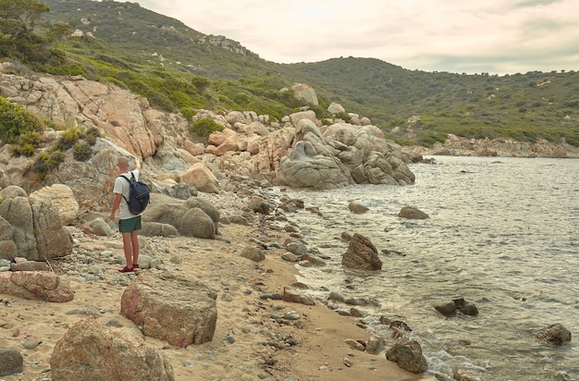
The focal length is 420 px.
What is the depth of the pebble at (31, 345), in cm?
585.2
